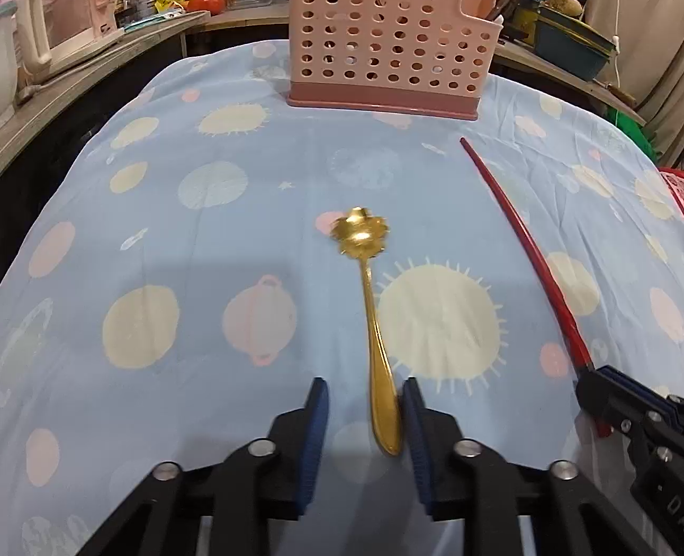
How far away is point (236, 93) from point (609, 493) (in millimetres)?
423

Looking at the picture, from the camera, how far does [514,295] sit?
15.5 cm

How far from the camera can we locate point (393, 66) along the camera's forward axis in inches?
9.34

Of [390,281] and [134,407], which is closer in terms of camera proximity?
[134,407]

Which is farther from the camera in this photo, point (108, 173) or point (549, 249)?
point (108, 173)

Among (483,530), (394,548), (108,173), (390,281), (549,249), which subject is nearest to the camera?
(483,530)

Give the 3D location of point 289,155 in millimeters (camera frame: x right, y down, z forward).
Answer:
(-37, -86, 215)

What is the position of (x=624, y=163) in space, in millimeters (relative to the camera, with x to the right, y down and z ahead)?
(350, -155, 275)

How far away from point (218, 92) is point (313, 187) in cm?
20.4

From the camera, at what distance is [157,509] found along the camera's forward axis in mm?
49

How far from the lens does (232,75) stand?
0.313 m

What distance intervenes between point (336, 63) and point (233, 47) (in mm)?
204

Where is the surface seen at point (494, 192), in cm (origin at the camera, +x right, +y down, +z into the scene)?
(10.4, -6.1, 20.3)

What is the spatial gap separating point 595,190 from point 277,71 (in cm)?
36.2

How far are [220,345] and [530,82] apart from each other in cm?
86.8

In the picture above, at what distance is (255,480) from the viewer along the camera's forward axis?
63mm

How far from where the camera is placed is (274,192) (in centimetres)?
19.1

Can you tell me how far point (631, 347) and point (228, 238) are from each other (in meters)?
0.245

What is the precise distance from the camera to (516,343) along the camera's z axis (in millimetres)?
138

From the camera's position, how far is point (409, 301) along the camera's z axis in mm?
149

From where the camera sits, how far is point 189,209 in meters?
0.180

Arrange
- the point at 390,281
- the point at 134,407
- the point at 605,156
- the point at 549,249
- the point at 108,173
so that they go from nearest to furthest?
1. the point at 134,407
2. the point at 390,281
3. the point at 549,249
4. the point at 108,173
5. the point at 605,156
